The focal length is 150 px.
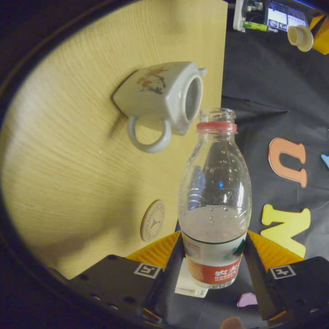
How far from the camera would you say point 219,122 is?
9.5 cm

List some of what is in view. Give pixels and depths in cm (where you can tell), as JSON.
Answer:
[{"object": "water bottle", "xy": [215, 196]}, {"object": "teapot lid", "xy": [300, 37]}, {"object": "white teapot", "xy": [160, 98], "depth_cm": 12.4}, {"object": "round coaster", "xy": [152, 220]}]

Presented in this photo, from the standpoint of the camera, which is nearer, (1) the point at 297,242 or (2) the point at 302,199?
(1) the point at 297,242

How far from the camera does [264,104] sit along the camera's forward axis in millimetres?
852

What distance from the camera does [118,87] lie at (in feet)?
0.512

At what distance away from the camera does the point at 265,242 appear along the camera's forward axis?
8.2 centimetres

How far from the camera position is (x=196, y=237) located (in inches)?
3.69

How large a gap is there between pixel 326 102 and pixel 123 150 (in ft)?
4.526

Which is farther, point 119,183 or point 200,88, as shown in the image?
point 119,183

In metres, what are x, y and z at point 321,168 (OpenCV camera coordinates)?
(1.008, 0.022, 0.539)

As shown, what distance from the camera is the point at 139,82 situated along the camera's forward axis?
0.446 ft

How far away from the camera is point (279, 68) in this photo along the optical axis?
53.3 cm

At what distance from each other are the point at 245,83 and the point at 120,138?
1049 mm

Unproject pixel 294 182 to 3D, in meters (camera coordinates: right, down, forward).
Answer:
(0.683, 0.110, 0.548)

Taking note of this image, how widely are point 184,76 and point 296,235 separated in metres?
0.828

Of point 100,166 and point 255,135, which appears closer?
point 100,166

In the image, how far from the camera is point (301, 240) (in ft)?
1.251

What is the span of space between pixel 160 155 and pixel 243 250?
0.256m
